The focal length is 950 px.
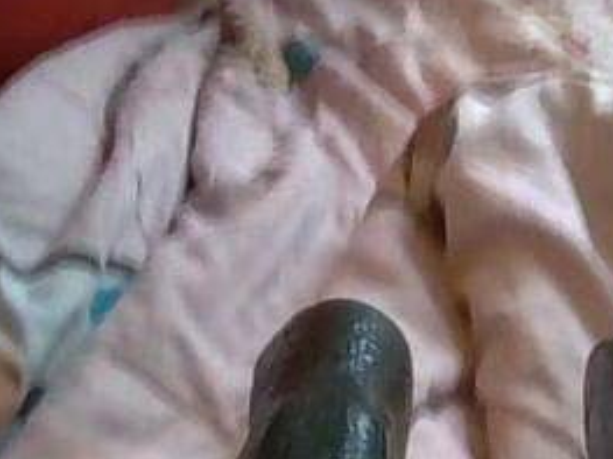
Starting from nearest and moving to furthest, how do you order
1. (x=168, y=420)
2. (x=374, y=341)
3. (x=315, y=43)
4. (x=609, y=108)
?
(x=374, y=341), (x=168, y=420), (x=609, y=108), (x=315, y=43)

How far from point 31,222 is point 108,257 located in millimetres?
35

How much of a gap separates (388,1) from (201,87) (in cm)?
24.4

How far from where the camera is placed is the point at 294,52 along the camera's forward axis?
0.681 meters

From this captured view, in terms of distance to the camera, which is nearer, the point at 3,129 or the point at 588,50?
the point at 3,129

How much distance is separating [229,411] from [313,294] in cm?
7.6

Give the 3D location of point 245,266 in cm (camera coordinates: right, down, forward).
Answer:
(-2.6, 1.7, 42.0)

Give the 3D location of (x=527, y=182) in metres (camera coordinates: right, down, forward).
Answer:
(0.094, -0.020, 0.391)

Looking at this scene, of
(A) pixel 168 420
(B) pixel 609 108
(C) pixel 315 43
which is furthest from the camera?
(C) pixel 315 43

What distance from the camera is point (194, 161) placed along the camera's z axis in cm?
51.3

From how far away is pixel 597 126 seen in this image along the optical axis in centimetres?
41.8

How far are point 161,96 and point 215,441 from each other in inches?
10.64

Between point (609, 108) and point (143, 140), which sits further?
point (143, 140)

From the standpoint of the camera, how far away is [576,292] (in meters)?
0.344

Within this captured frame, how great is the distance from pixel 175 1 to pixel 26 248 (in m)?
0.394

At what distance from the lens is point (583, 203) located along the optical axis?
0.403 m

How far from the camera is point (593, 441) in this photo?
0.323 ft

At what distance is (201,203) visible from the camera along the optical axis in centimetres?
47.9

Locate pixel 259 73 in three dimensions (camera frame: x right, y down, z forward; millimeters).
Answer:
(-30, -102, 638)

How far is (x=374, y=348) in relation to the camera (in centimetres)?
9.3

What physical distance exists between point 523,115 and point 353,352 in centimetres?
36.1

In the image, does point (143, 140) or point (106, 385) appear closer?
point (106, 385)

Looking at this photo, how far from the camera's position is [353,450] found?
7.0 centimetres
